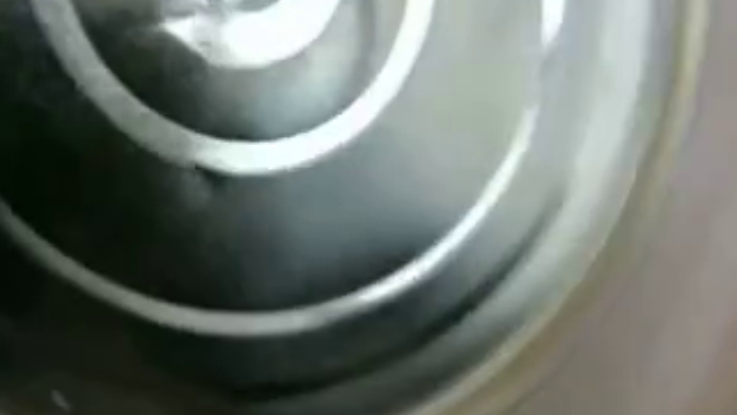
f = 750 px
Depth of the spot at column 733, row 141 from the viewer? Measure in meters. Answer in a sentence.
The depth is 0.144 meters.
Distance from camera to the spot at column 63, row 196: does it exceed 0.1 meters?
no
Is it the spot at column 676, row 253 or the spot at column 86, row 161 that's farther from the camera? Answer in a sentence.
The spot at column 676, row 253 sits farther back.
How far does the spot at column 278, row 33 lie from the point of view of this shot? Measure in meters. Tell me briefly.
0.095 meters.
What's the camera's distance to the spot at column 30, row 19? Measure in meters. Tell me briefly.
Looks like 0.085 meters.
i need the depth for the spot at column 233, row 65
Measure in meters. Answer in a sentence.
The spot at column 233, row 65 sits about 0.094 meters away.
